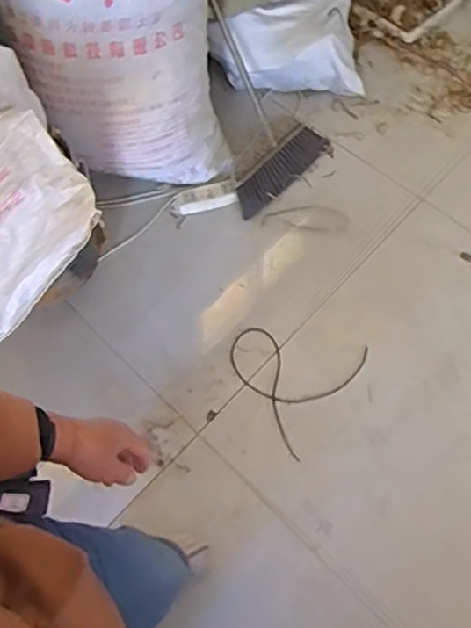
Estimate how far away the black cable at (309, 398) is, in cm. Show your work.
Opposite edges: (368, 347), (292, 458)
True span ≈ 29.9 cm
Apparent span = √((368 - 292)² + (458 - 347)²) = 135 px
Focal length ≈ 620 px
Depth = focal length × true span / apparent span = 620 × 29.9 / 135 = 137.3 cm
